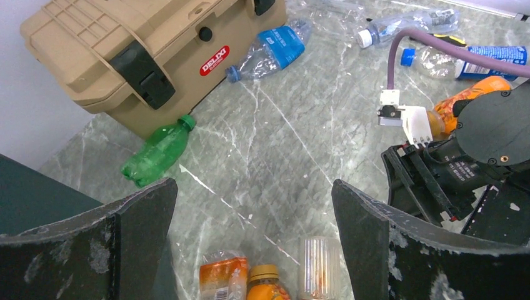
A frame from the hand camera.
[request] To bring the green bottle seen at (144, 168) to the middle of the view, should the image content be dragged right or left?
[reply] Right.
[request] If a spotlight crossed the photo starting at the left edge, would it light the green bottle seen at (144, 168) after or before lighting the centre?
[reply] Before.
[request] If you index the photo as a matrix with rows counted from the top, does the white cap seen at (365, 40) sit in a later row than the green bottle seen at (144, 168)?
[reply] No.
